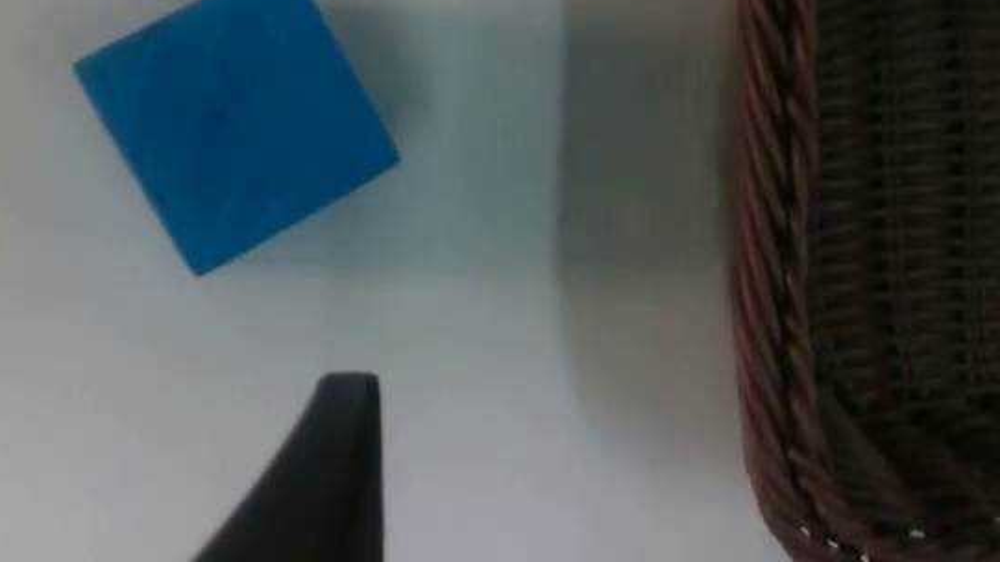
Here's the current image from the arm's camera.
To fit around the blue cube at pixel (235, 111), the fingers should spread 4.9 centimetres.
